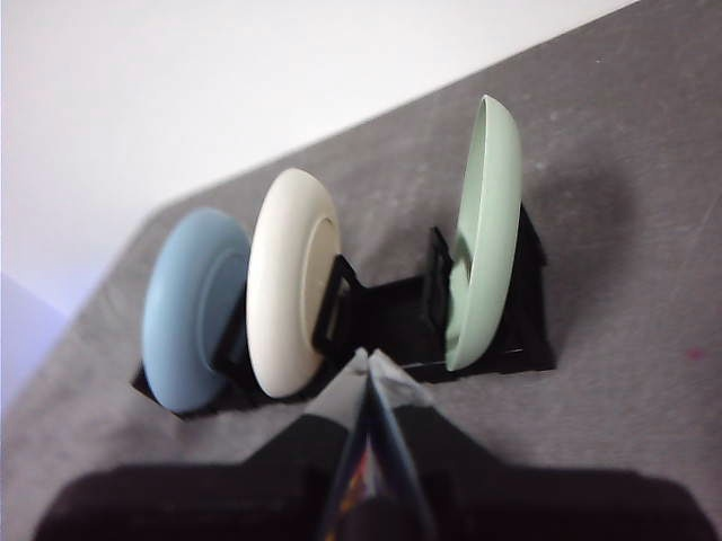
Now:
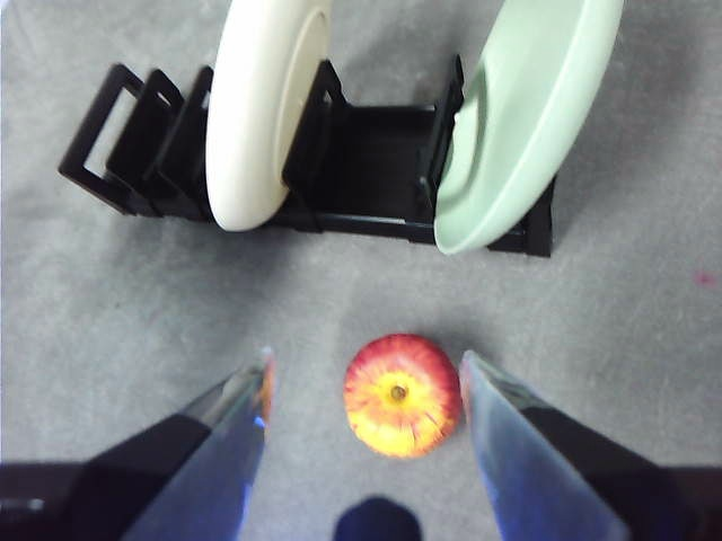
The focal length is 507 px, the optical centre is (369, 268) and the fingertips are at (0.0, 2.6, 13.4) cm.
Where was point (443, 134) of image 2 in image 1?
[438, 287]
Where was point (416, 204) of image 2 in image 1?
[430, 348]
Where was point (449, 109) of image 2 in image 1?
[438, 267]
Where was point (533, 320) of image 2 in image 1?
[553, 427]
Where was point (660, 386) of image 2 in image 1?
[687, 459]
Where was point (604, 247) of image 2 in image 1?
[599, 349]
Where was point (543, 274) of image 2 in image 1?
[553, 384]
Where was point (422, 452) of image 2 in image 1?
out of view
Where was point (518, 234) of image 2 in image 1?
[517, 352]
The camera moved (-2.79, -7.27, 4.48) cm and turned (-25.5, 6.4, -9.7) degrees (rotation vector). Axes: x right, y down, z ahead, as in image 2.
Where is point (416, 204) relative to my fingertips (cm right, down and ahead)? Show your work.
Match in image 1: (430, 348)
Lens distortion: small
Without the rotation = (430, 348) rotated by (25.5, -6.4, 9.7) degrees = (378, 123)
Shift in y = 123 − 204 = -81 px
Pixels from centre = 123 − 268 = -145 px
Depth = (focal length × move down − pixels from centre × move ahead) ÷ shift = (507 × (-7.27) − (-145) × 4.48) ÷ (-81) = (-3685.89 − (-649.6)) ÷ (-81) = -3036.29 ÷ (-81) = 37.5 cm
Right of the camera = (x − centre x) × depth ÷ focal length = (416 − 369) × 37.5 ÷ 507 = 3.5 cm
Down from the camera = (y − centre y) × depth ÷ focal length = (204 − 268) × 37.5 ÷ 507 = -4.7 cm
From the fingertips = (right, down, depth) − fingertips = (3.5, -4.7, 37.5) − (0.0, 2.6, 13.4) = (3.5, -7.3, 24.1) cm
Between the fingers? no
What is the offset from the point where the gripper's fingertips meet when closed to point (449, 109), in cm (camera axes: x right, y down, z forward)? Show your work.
Match in image 1: (438, 267)
Lens distortion: small
Without the rotation = (438, 267) rotated by (25.5, -6.4, 9.7) degrees = (404, 36)
Shift in y = 36 − 109 = -73 px
Pixels from centre = 36 − 268 = -232 px
Depth = (focal length × move down − pixels from centre × move ahead) ÷ shift = (507 × (-7.27) − (-232) × 4.48) ÷ (-73) = (-3685.89 − (-1039.36)) ÷ (-73) = -2646.53 ÷ (-73) = 36.3 cm
Right of the camera = (x − centre x) × depth ÷ focal length = (449 − 369) × 36.3 ÷ 507 = 5.7 cm
Down from the camera = (y − centre y) × depth ÷ focal length = (109 − 268) × 36.3 ÷ 507 = -11.4 cm
From the fingertips = (right, down, depth) − fingertips = (5.7, -11.4, 36.3) − (0.0, 2.6, 13.4) = (5.7, -14.0, 22.9) cm
Between the fingers? no
